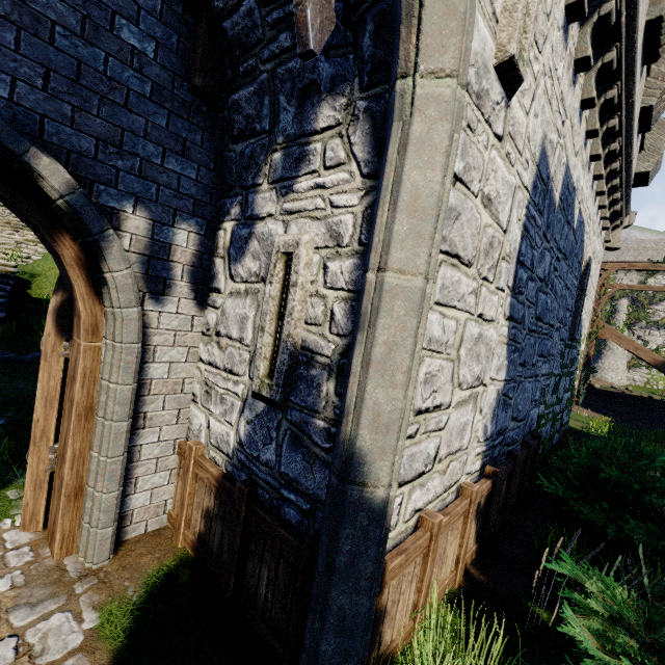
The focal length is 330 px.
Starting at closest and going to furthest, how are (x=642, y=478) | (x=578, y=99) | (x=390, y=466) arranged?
(x=390, y=466), (x=642, y=478), (x=578, y=99)

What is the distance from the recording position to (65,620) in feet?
8.91

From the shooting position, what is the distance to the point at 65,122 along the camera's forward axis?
2793 millimetres

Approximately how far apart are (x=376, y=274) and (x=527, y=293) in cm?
403

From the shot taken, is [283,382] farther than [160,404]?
No

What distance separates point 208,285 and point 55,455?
94.0 inches

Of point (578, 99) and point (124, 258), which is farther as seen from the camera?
point (578, 99)

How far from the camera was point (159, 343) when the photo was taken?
3.62 meters

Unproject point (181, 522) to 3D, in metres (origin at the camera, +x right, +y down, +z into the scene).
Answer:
(-1.67, 2.10, 3.68)

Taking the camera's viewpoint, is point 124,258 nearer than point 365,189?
No

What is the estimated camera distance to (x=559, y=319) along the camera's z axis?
7621 mm

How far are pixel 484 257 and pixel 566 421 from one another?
39.7 feet

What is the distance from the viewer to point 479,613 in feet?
11.4

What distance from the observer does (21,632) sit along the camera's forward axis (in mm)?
2576

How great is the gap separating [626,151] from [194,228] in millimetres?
10983

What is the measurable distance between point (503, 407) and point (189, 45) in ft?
19.7

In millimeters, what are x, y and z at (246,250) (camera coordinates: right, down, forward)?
(-892, -849, 3461)

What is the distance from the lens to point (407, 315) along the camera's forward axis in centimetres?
205

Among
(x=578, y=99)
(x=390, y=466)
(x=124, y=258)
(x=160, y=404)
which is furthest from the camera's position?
(x=578, y=99)

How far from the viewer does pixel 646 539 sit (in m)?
4.34

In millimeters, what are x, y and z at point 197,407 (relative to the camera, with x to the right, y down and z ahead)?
(-1572, 880, 3885)

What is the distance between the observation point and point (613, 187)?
30.8ft

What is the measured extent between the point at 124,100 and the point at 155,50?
62cm
